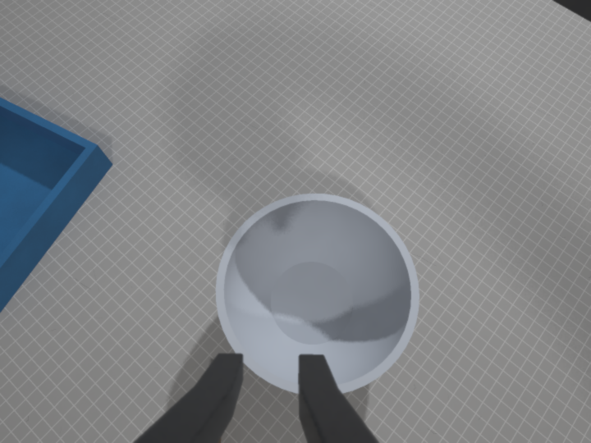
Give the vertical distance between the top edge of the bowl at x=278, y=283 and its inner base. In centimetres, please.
5 centimetres
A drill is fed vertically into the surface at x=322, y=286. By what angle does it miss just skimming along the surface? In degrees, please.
90 deg
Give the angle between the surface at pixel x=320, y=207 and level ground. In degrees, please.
83 deg
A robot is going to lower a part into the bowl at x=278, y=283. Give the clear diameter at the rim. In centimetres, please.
10 centimetres
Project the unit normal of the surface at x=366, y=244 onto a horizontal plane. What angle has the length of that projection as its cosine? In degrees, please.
24 deg
